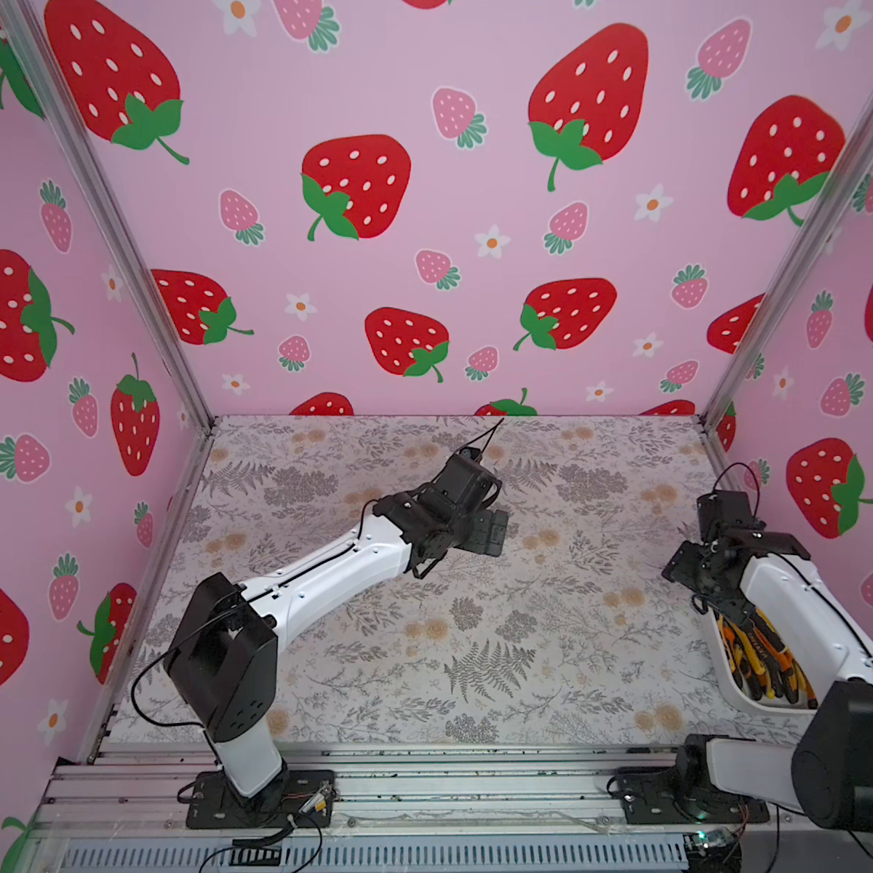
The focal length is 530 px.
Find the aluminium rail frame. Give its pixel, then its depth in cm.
(400, 810), 74.9 cm
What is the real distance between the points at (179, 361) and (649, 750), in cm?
112.2
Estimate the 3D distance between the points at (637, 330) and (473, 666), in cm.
74.4
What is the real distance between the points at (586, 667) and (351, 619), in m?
0.403
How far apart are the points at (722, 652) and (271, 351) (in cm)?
100.4
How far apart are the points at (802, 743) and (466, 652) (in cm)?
50.9
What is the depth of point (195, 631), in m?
0.470
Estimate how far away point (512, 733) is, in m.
0.813
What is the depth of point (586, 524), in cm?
105.1
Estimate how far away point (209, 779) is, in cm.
76.1
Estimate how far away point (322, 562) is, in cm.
51.9
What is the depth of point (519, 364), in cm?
116.6
